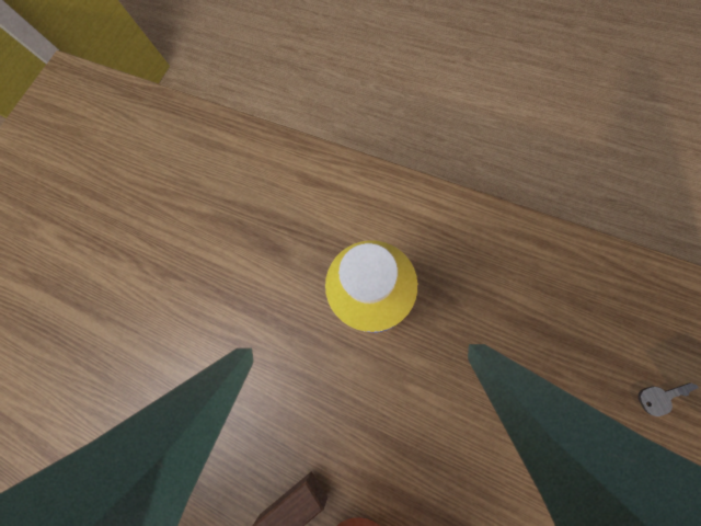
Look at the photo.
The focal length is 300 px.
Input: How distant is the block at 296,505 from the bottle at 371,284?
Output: 204 mm
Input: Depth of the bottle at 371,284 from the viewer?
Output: 153 mm
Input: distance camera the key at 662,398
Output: 241 mm
